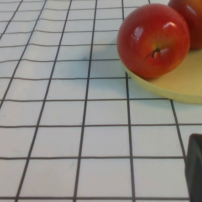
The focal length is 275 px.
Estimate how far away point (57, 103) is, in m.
0.317
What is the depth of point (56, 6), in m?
0.510
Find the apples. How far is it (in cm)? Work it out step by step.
Position in the image: (153, 39)
Edges: (129, 70), (176, 11)
Span in the image = √((176 - 129)² + (70 - 11)²) = 75 px
Actual span ≈ 8.0 cm
Depth = focal length × actual span / span in the image = 275 × 8.0 / 75 = 29.3 cm
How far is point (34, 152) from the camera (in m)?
0.269
